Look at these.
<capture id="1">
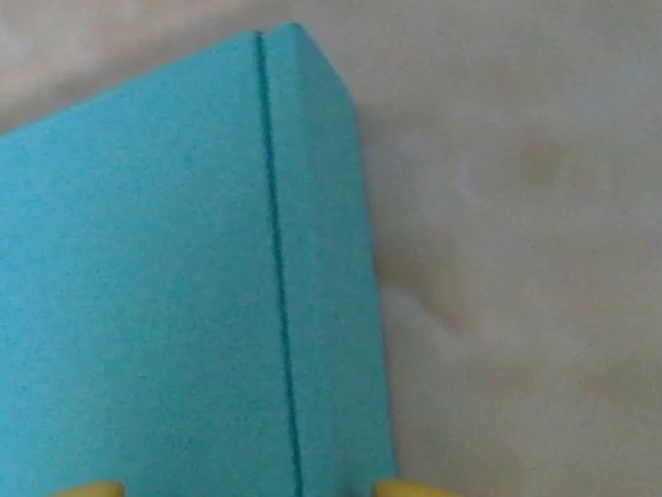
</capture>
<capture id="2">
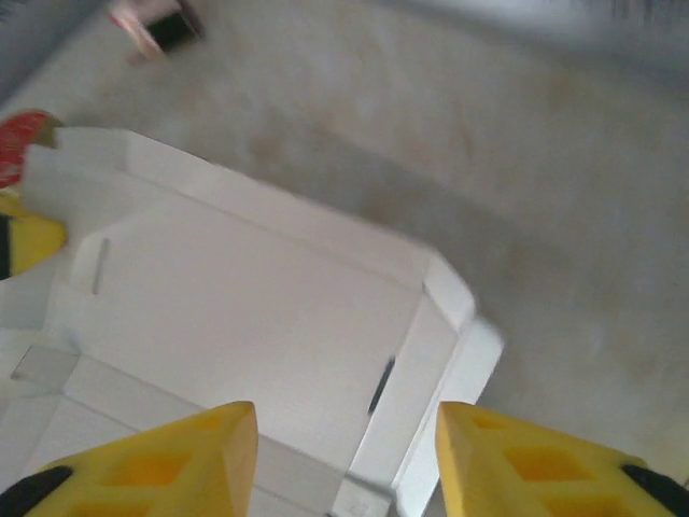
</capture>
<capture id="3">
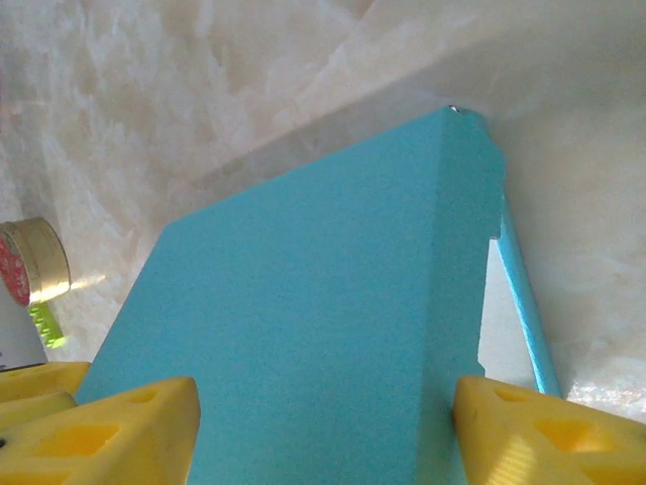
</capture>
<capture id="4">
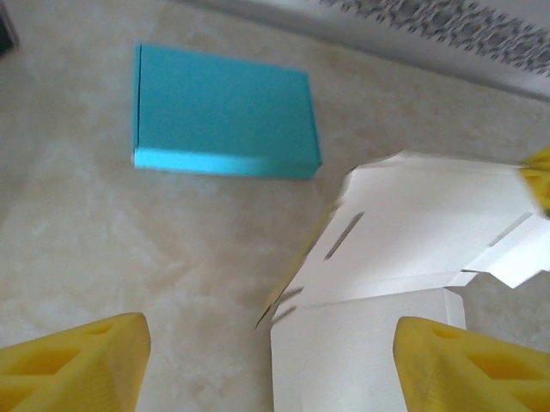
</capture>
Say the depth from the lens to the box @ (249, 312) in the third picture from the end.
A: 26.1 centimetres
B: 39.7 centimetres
A

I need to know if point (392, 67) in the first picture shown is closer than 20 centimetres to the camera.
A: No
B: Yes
B

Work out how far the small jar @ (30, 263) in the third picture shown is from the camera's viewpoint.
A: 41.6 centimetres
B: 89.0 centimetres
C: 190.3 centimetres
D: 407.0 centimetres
A

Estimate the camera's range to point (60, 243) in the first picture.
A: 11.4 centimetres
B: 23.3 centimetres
A

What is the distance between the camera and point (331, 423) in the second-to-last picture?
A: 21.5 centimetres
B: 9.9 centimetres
B

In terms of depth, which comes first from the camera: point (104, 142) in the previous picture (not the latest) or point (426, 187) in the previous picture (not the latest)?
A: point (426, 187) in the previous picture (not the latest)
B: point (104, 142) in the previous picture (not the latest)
A

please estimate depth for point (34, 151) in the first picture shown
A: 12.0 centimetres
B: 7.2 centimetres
A

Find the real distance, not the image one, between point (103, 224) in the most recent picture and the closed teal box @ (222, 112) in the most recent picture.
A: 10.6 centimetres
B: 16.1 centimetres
B

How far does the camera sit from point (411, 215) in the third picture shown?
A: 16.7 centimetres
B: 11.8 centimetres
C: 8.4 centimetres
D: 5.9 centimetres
B

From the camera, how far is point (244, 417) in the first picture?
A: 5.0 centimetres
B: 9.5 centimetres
B

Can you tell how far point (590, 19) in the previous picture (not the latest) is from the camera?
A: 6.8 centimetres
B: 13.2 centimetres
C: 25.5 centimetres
B

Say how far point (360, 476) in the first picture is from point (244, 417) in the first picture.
1.8 centimetres

